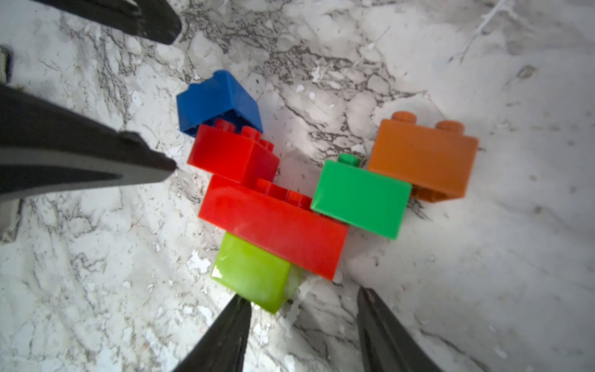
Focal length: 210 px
Quick sanity check: point (x=499, y=311) more than 8.3 in out from the camera?
Answer:
No.
Distance from point (x=470, y=121) to point (x=499, y=311)?
Answer:
3.0 in.
How far into the scene is point (x=218, y=284), counting from the camera?
Answer:
4.7 in.
Depth of point (x=470, y=121) from the viewer?
Answer:
3.8 in.
Can you tell how far point (x=280, y=147) is from the camera?
Answer:
4.8 in.
distance point (x=218, y=284) and point (x=280, y=147)
Answer:
3.2 in.
